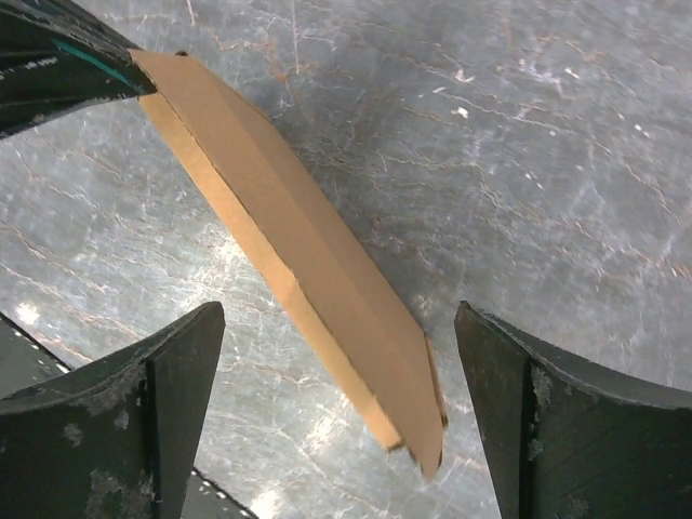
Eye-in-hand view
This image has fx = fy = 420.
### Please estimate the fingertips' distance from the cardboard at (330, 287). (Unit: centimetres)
2.7

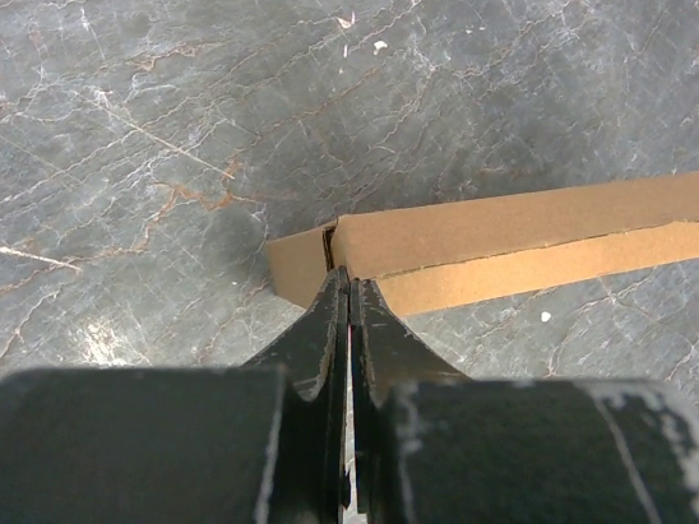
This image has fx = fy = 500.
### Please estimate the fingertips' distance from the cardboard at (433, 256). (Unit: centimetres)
2.6

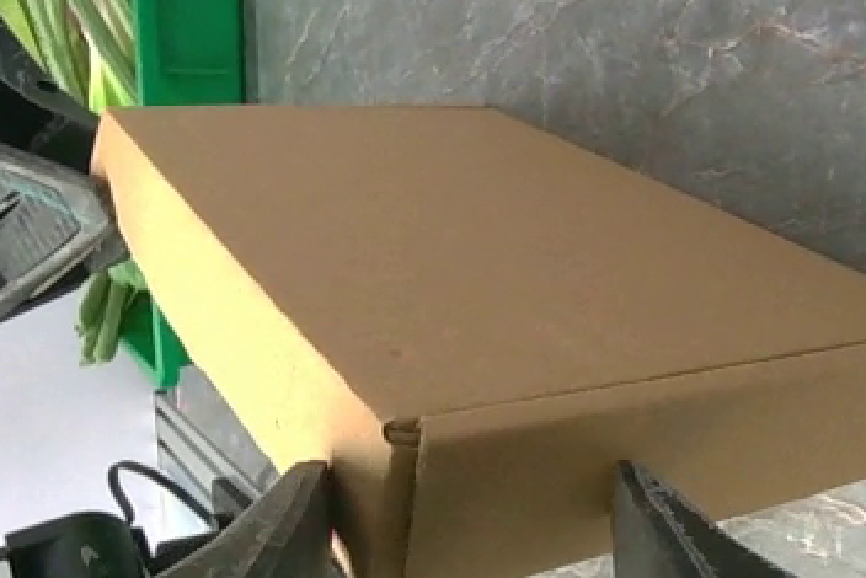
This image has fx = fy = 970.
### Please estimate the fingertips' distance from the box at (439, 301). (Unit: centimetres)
3.3

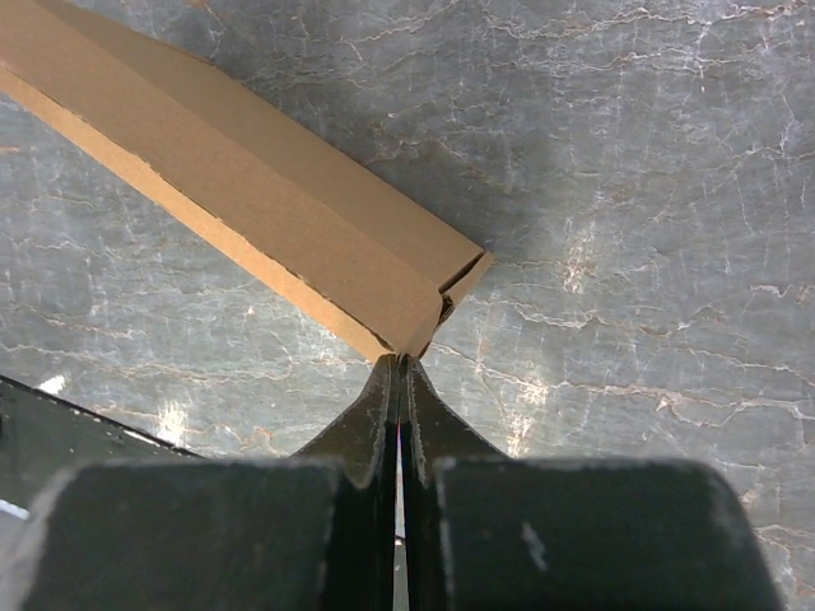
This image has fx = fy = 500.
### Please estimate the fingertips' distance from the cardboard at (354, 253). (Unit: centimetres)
4.0

